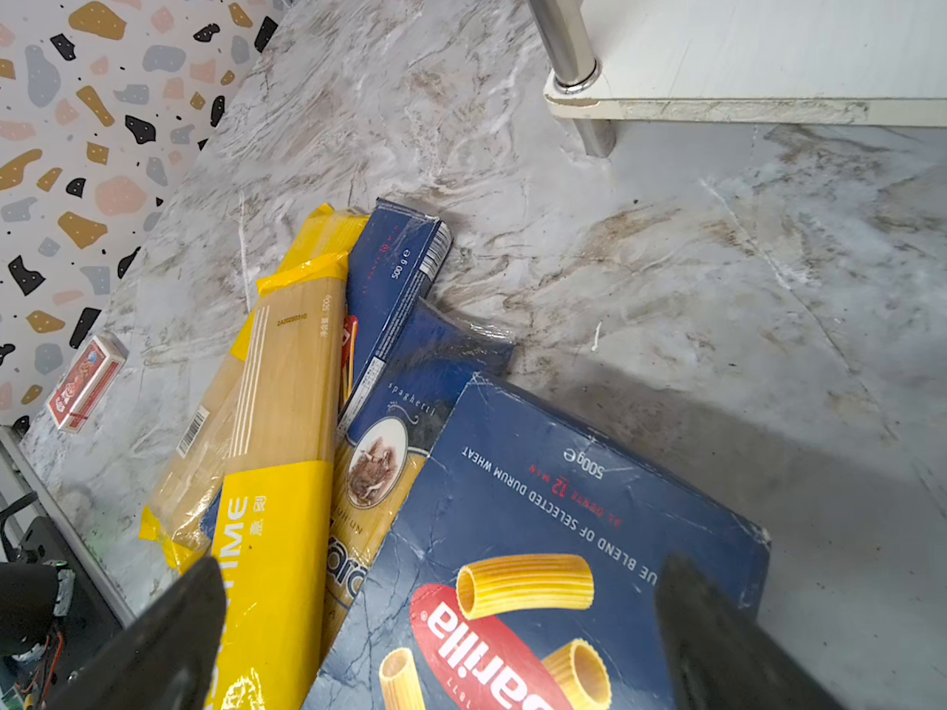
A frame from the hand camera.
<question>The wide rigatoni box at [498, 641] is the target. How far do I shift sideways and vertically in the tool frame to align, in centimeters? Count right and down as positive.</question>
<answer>2.3, 12.0</answer>
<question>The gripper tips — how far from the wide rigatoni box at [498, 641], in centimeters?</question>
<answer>13.6</answer>
